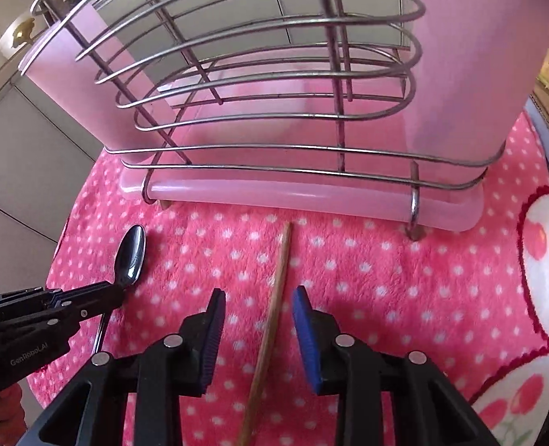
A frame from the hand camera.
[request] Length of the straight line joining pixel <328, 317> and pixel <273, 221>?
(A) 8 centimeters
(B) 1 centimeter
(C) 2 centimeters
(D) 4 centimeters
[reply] A
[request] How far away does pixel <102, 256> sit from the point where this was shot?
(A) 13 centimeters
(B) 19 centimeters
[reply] B
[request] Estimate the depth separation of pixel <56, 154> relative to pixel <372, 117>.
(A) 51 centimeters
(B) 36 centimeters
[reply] A
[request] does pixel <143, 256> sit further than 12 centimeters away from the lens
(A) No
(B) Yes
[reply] B
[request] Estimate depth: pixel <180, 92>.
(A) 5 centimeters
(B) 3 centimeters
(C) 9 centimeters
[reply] C
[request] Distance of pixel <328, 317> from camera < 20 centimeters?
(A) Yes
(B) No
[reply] A
